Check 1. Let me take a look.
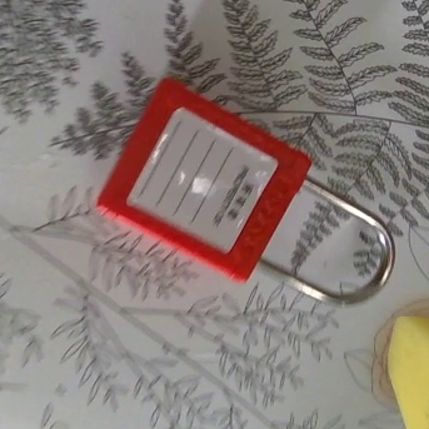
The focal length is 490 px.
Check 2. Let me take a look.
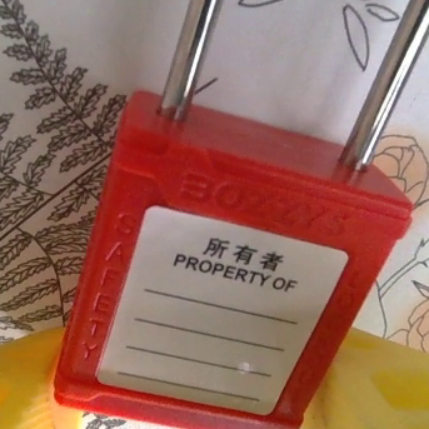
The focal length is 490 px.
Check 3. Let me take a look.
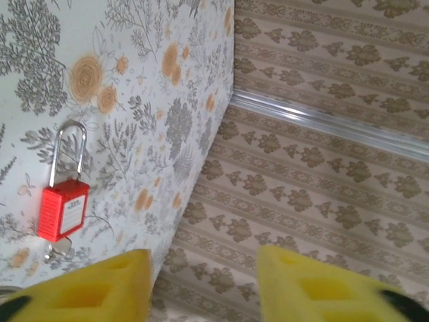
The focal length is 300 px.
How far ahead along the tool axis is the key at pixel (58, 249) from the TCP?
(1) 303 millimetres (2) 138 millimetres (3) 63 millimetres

2

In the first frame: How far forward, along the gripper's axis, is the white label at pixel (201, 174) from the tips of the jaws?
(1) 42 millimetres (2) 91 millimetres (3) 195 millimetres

1

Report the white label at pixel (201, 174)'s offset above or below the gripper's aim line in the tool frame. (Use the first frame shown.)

16 millimetres up

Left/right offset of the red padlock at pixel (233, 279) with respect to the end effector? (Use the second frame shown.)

5 millimetres to the right

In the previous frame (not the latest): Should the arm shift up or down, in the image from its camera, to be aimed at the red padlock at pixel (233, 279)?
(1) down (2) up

2

